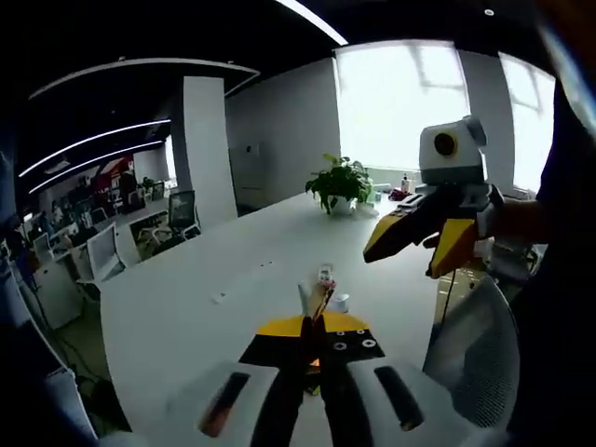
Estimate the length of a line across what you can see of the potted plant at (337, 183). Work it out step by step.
Physical size: about 32.9 cm
Endpoints: (319, 172), (365, 201)
Size in the image = sqrt((365 - 319)^2 + (201 - 172)^2) = 54 px
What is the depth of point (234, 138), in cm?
357.5
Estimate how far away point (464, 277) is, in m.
1.47
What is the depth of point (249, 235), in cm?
100.7
